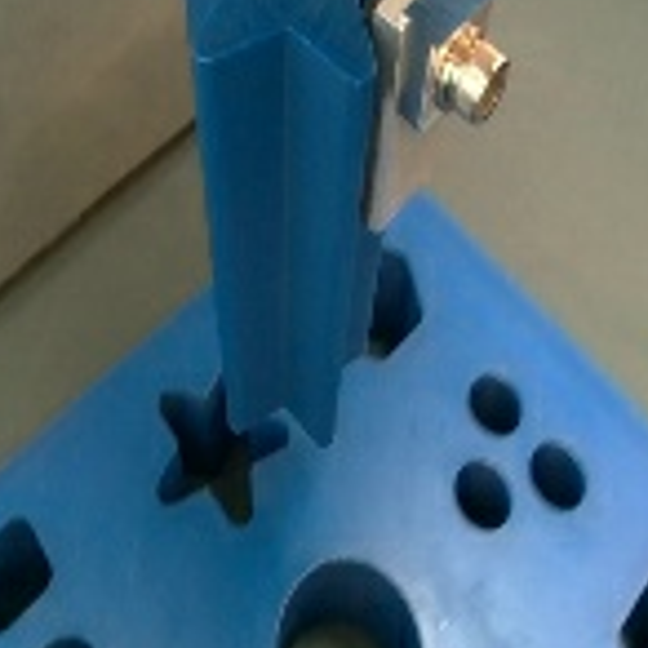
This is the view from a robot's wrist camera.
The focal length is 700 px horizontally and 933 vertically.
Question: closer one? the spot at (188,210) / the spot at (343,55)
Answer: The spot at (343,55) is closer.

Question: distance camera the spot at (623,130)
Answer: Roughly 39.0 centimeters from the viewpoint.

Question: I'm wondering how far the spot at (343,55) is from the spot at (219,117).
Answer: Approximately 2.5 centimeters.

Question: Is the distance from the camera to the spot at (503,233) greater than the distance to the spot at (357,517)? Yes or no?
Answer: Yes

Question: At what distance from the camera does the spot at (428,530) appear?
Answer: Around 23.1 centimeters.

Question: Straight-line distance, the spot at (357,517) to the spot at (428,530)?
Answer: Roughly 2.3 centimeters.

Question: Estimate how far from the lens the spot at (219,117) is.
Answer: About 12.4 centimeters.

